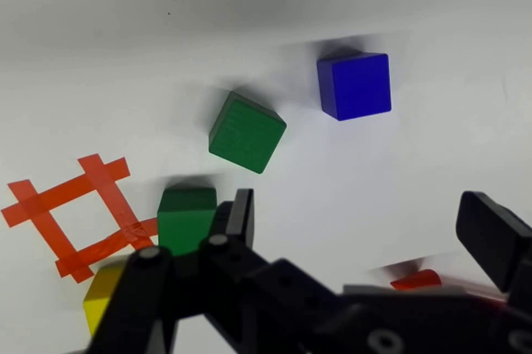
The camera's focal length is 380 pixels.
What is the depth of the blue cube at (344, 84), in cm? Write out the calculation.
Real size ≈ 6.1 cm
Edges: (319, 87), (389, 79)
Apparent size = √((389 - 319)² + (87 - 79)²) = 70 px
Distance from the camera = focal length × real size / apparent size = 380 × 6.1 / 70 = 33.1 cm
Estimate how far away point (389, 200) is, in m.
0.408
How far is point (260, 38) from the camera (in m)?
0.336
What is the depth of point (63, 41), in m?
0.307
